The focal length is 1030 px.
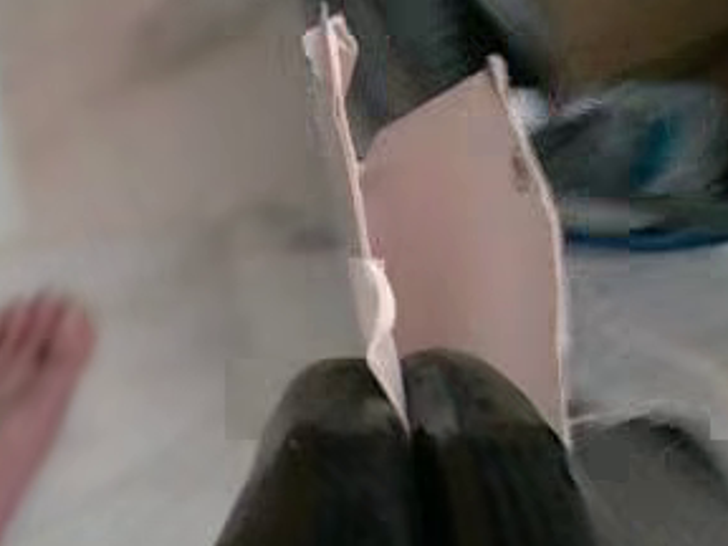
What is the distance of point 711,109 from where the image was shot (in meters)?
0.47

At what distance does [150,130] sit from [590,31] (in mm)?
296

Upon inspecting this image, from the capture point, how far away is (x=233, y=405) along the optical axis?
64.3cm

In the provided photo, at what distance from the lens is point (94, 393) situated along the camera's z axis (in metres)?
0.65

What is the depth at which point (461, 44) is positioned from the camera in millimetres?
437

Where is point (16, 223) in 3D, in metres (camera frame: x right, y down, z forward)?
(-0.224, -0.032, 0.657)

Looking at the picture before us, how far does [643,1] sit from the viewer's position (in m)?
0.47

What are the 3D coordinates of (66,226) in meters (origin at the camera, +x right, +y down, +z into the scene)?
(-0.190, -0.030, 0.654)

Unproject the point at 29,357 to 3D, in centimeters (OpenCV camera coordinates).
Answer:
(-20.9, 5.3, 63.2)

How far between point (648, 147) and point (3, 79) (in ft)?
1.35

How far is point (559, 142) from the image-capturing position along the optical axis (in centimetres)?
46.3

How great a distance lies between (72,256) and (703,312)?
1.279 feet

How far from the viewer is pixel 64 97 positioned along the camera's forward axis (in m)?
0.65

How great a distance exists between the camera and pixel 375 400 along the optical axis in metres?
0.08

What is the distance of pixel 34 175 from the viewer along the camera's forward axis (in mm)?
656
